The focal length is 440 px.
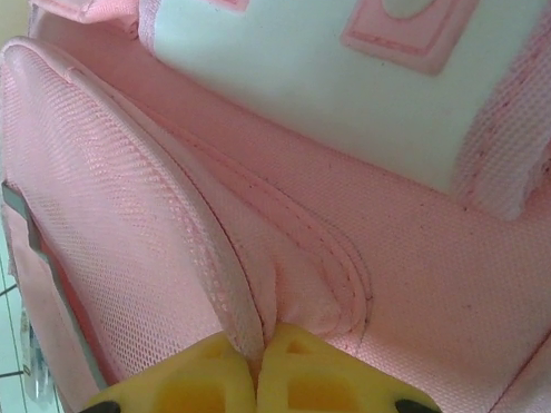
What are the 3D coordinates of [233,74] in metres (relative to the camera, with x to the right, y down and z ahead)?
(-0.011, -0.035, 0.113)

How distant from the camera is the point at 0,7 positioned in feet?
1.26

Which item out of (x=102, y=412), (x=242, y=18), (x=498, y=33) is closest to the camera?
(x=102, y=412)

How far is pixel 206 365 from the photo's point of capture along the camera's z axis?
0.243ft

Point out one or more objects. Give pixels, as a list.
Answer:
- mesh side pocket [112,223]

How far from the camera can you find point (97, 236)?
0.408 ft

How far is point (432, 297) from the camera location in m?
0.10

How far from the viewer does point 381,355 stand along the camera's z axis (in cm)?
10.7

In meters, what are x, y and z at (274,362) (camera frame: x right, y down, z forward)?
(0.000, 0.026, 0.075)

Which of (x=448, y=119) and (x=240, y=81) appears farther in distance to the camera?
(x=240, y=81)

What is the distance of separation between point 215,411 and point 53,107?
9.9 cm

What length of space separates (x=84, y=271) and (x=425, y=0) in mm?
117

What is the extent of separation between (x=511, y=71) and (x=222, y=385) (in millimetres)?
73

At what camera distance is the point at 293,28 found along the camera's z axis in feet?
0.33

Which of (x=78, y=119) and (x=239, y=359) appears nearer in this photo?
(x=239, y=359)

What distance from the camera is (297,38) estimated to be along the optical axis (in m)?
0.10

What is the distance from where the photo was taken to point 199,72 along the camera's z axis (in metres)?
0.12

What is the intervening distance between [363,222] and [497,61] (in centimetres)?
4.3
